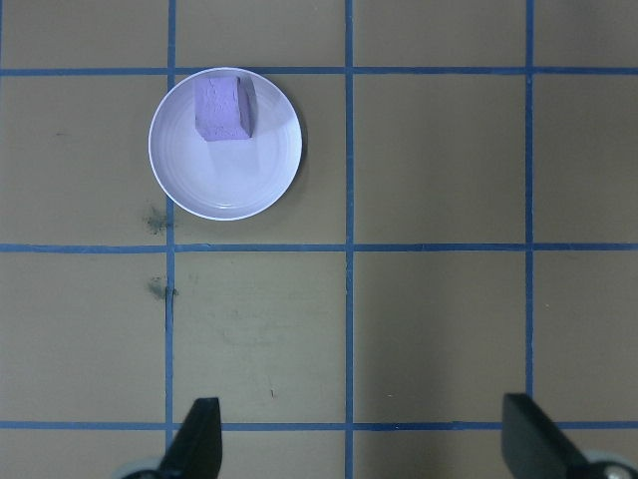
camera to pixel (61,33) distance pls
I need it in cm.
=> 62.6cm
Depth estimate for pixel (513,98), please. I need it in cm.
=> 62.2cm
Does the gap between the lens and pixel (61,186) exceed 90cm?
=> No
